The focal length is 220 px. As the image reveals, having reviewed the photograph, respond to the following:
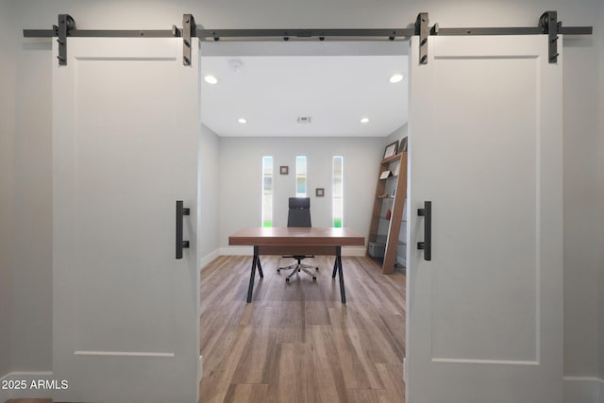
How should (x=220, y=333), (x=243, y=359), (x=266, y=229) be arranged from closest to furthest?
1. (x=243, y=359)
2. (x=220, y=333)
3. (x=266, y=229)

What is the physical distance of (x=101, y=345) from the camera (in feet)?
3.95

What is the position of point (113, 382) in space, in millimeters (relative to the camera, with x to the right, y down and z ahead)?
(-1029, 990, 1194)

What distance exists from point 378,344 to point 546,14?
2301 millimetres

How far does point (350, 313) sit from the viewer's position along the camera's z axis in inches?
87.4

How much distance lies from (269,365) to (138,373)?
753 millimetres

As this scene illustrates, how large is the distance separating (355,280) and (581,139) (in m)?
2.61

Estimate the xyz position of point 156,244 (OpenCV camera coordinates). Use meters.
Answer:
(-0.81, 0.24, 1.21)

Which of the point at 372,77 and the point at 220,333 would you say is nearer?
the point at 220,333

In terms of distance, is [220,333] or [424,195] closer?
[424,195]

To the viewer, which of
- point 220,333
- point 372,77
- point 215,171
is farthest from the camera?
point 215,171

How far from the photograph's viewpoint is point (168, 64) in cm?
119

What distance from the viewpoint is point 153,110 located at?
1.20 metres

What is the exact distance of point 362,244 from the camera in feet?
7.60

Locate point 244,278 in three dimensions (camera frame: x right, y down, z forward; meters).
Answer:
(-0.86, 1.16, 3.27)

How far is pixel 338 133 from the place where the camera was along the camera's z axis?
4.41 meters

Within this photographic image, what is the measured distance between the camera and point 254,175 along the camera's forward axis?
4707mm

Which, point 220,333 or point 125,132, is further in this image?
point 220,333

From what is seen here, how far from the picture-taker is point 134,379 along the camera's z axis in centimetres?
119

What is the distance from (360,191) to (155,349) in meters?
4.20

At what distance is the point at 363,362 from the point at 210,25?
92.7 inches

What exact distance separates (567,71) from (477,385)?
1799mm

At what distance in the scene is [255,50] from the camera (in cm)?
134
